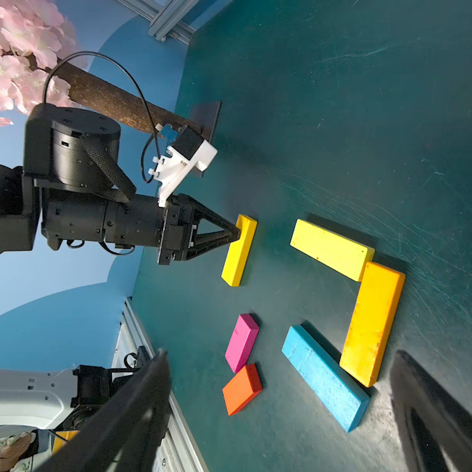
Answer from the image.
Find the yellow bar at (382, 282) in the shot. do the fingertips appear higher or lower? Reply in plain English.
The fingertips are lower in the shot.

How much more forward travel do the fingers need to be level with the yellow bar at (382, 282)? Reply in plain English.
Ignoring sideways offset, the yellow bar at (382, 282) is ahead of the fingertips along the approach axis by 4.3 in.

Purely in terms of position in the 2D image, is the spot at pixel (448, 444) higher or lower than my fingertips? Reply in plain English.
The spot at pixel (448, 444) is lower in the 2D image.

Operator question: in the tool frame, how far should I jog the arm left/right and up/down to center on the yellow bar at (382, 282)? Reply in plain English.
The in-plane displacement from the gripper axis to the yellow bar at (382, 282) amounts to 3.4 in to the right and 1.7 in down.

